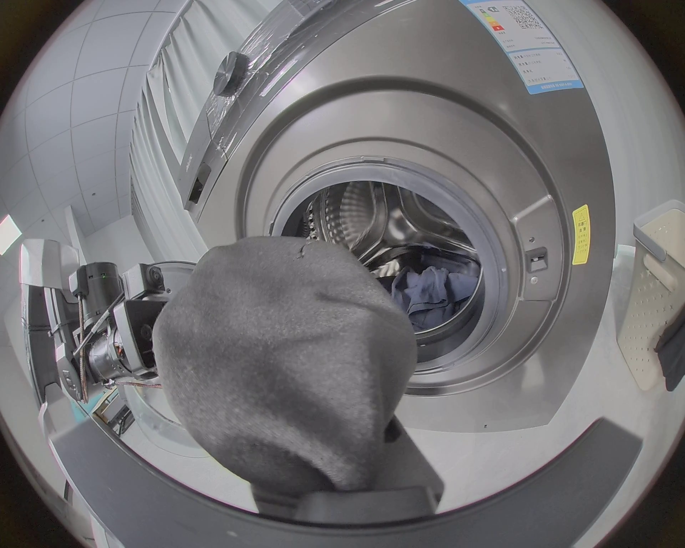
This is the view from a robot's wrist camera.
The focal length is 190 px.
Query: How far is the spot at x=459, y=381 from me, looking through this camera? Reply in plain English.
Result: Somewhere near 236 millimetres.
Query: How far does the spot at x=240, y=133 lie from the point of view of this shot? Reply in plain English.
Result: About 173 millimetres from the camera.
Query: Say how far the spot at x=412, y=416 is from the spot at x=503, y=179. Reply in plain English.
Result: The distance is about 483 millimetres.
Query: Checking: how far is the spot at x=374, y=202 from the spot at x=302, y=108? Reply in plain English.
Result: Roughly 325 millimetres.
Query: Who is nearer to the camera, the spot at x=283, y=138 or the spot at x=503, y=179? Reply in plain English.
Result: The spot at x=503, y=179 is nearer the lens.
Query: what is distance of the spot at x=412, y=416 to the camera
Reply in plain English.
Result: 356 millimetres.
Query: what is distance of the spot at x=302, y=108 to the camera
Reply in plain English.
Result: It's roughly 141 millimetres from the lens.
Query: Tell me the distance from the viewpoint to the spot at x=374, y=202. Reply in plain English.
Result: Depth: 444 millimetres.
